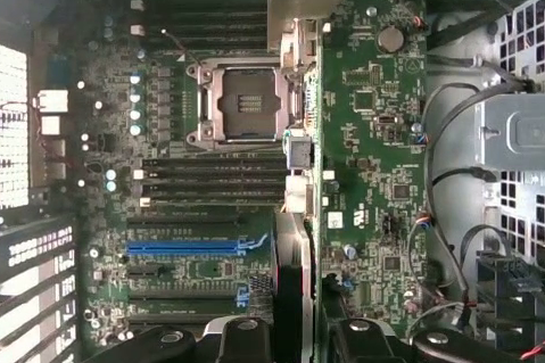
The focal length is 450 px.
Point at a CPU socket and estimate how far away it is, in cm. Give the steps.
Location: (247, 98)
Opposite edges: (243, 58), (243, 149)
Size in the image = 149 - 58 = 91 px
Physical size ~ 7.4 cm
Depth = focal length * physical size / size in the image = 450 * 7.4 / 91 = 36.6 cm
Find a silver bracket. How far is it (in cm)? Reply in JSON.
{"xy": [528, 131], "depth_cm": 28.1}
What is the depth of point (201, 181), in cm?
36.2
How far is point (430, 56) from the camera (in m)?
0.37
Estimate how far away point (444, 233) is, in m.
0.38
